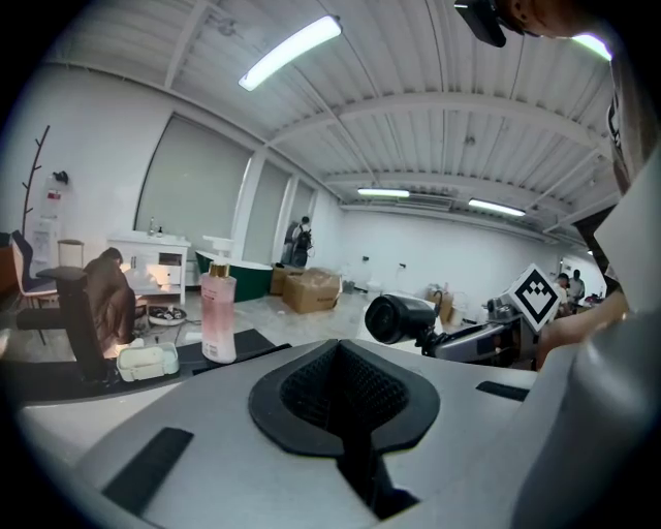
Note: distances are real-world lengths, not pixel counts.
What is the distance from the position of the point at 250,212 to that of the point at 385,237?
364.5cm

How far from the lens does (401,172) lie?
2.898 meters

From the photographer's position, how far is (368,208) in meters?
4.550

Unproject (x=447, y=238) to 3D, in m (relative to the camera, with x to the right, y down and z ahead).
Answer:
(2.954, -0.671, 3.689)

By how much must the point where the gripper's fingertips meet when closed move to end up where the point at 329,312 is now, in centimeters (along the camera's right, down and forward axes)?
(-13.9, 80.1, 252.0)

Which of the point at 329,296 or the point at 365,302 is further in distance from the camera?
the point at 365,302

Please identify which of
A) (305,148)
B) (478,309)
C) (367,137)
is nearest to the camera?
(367,137)

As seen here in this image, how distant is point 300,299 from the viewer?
2303mm

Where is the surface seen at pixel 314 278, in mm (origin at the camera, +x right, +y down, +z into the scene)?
(-392, 261, 2635)

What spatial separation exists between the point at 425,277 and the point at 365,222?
246.0cm

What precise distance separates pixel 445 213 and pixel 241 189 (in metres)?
4.647

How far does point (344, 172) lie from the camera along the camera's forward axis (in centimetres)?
349.5

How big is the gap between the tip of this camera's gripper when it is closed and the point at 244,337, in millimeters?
400

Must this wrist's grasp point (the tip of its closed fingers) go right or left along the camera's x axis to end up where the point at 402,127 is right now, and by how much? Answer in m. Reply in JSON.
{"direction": "right", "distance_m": 0.911}

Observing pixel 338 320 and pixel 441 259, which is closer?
pixel 338 320

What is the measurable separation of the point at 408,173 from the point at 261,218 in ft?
10.360

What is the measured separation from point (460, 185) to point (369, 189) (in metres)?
1.946

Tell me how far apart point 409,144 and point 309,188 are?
2.637 m

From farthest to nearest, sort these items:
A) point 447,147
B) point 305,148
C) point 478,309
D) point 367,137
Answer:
point 478,309
point 305,148
point 367,137
point 447,147

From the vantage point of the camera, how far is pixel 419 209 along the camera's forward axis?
12.299 feet

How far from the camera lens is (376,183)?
3.334 metres

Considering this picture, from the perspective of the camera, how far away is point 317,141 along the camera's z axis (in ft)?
8.005

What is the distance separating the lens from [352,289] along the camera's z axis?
441.4 centimetres

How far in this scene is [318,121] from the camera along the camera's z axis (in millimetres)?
1753

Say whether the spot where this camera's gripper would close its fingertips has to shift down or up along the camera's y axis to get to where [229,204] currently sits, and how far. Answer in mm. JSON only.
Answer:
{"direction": "up", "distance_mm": 1100}

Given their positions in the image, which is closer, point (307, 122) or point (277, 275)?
point (307, 122)

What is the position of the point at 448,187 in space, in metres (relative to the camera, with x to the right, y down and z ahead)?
(2.422, -1.652, 2.809)
